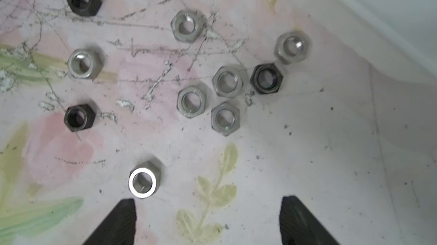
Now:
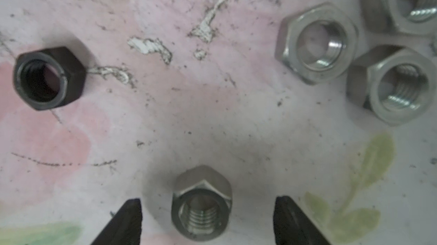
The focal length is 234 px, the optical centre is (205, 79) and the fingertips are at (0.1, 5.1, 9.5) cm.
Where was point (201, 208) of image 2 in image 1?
[142, 182]
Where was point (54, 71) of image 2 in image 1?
[81, 115]
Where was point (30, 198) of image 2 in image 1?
[59, 182]
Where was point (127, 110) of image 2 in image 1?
[112, 133]
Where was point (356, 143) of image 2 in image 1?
[219, 148]
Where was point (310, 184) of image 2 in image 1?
[200, 171]
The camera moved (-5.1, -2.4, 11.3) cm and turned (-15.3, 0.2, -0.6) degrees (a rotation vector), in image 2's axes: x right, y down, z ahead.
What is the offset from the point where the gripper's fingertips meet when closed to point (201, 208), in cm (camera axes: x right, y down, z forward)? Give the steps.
Same point in image 1: (142, 182)
Lens distortion: small
With the camera's turn undone = (142, 182) rotated by (15.3, -0.2, 0.6) degrees = (145, 113)
Parallax in y = 113 − 208 = -95 px
Pixels from centre = 113 − 79 = 34 px
Depth = (focal length × move down − pixels from centre × move ahead) ÷ parallax = (234 × (-2.4) − 34 × 11.3) ÷ (-95) = (-561.6 − 384.2) ÷ (-95) = -945.8 ÷ (-95) = 10.0 cm
Right of the camera ≈ -0.2 cm
Down from the camera ≈ 5.1 cm
Offset = (right, down, depth) − fingertips = (-0.2, 5.1, 10.0) − (0.1, 5.1, 9.5) = (-0.3, 0.0, 0.5) cm
Would closing now pinch that exact spot? yes
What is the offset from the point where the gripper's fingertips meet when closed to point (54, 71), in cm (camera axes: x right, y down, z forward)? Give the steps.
Same point in image 1: (81, 115)
Lens distortion: small
With the camera's turn undone = (81, 115) rotated by (15.3, -0.2, 0.6) degrees = (80, 51)
Parallax in x = 80 − 54 = 26 px
Pixels from centre = 80 − 205 = -125 px
Depth = (focal length × move right − pixels from centre × move ahead) ÷ parallax = (234 × (-5.1) − (-125) × 11.3) ÷ 26 = (-1193.4 − (-1412.5)) ÷ 26 = 219.1 ÷ 26 = 8.4 cm
Right of the camera = (x − centre x) × depth ÷ focal length = (54 − 205) × 8.4 ÷ 234 = -5.4 cm
Down from the camera = (y − centre y) × depth ÷ focal length = (71 − 79) × 8.4 ÷ 234 = -0.3 cm
Offset = (right, down, depth) − fingertips = (-5.4, -0.3, 8.4) − (0.1, 5.1, 9.5) = (-5.5, -5.4, -1.1) cm
Would closing now pinch that exact spot? no
